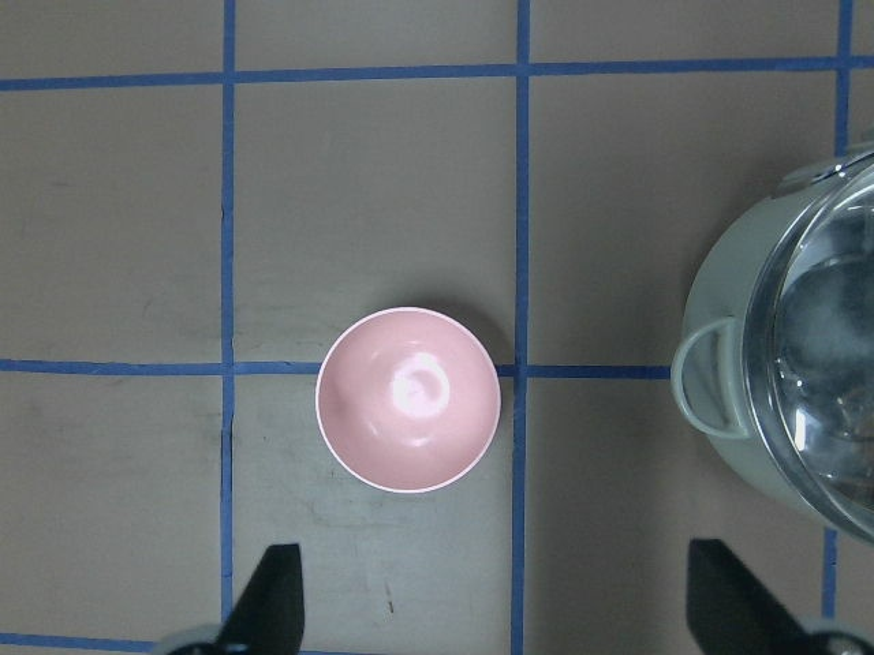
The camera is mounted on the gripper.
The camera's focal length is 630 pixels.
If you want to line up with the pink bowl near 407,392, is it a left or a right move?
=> left
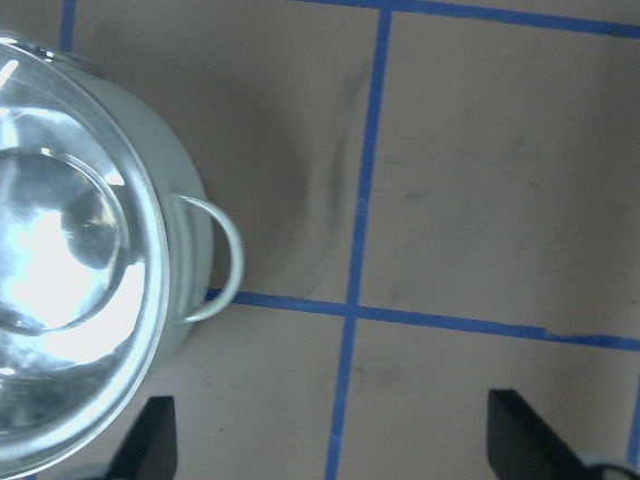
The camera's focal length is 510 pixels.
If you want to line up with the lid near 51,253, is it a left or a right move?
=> left
